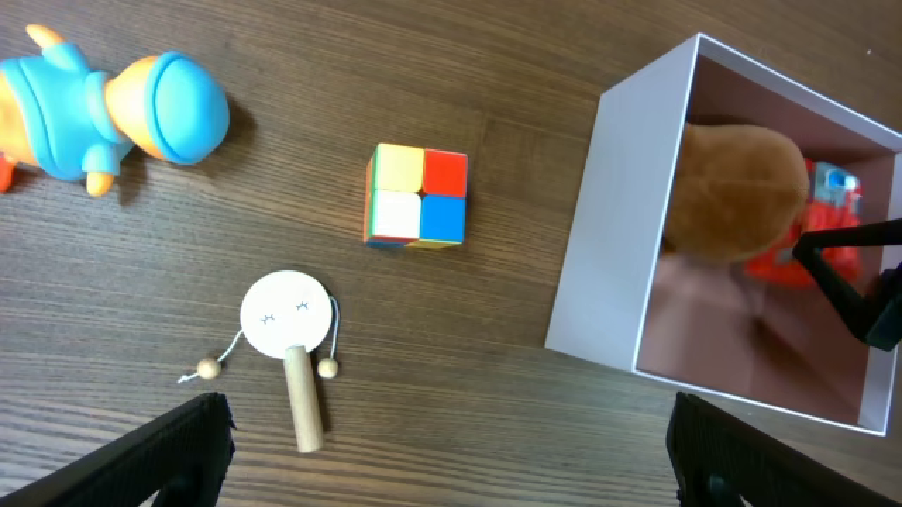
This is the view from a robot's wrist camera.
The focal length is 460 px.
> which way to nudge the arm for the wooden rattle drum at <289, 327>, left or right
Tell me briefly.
Left, judging by the image.
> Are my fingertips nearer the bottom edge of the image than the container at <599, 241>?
Yes.
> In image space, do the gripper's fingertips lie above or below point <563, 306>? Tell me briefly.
The gripper's fingertips appear below point <563, 306> in the shot.
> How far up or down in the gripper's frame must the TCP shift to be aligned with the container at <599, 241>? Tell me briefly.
Shift 4.6 centimeters down.
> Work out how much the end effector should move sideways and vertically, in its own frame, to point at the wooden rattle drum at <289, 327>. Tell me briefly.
The gripper should go 9.2 centimeters left and 8.0 centimeters down.
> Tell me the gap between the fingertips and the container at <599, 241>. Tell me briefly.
I estimate 21.6 centimeters.
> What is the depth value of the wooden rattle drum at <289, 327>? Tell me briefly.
26.0 centimeters, roughly.
